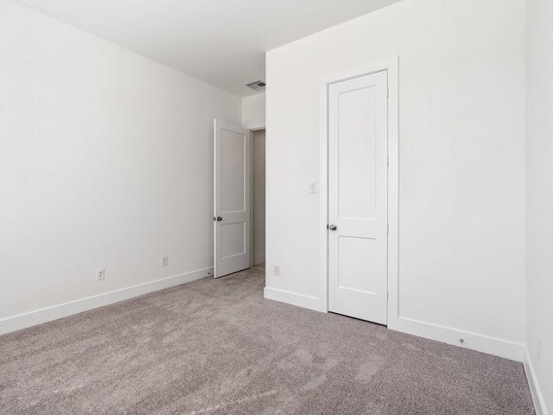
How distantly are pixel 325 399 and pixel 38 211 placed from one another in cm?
285

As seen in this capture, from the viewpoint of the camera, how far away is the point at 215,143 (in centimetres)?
414

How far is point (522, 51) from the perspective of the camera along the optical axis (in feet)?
6.62

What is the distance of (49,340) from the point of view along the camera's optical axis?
7.81 feet

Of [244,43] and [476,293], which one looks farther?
[244,43]

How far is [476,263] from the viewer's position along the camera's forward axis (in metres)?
2.17

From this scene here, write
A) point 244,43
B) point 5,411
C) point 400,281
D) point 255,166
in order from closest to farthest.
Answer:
1. point 5,411
2. point 400,281
3. point 244,43
4. point 255,166

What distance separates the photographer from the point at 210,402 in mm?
1613

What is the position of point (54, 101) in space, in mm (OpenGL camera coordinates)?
(-2090, 1001, -2816)

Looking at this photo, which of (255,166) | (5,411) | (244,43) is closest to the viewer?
(5,411)

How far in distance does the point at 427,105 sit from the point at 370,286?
1.61m

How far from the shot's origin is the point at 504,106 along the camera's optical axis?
2063mm

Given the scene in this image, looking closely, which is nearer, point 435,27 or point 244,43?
point 435,27

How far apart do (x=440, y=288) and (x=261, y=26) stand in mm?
2863

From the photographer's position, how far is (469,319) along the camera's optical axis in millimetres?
2198

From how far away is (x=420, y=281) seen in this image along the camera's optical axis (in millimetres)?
2408

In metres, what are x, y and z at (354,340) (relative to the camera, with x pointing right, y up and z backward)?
(0.61, -1.05, -2.32)

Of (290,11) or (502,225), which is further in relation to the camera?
(290,11)

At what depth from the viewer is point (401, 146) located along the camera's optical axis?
2.49m

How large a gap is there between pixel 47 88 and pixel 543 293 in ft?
13.1

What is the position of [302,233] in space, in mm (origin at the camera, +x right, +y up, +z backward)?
(278, -276, -3114)

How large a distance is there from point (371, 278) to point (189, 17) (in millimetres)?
2934

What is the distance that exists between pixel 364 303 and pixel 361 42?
2.40m
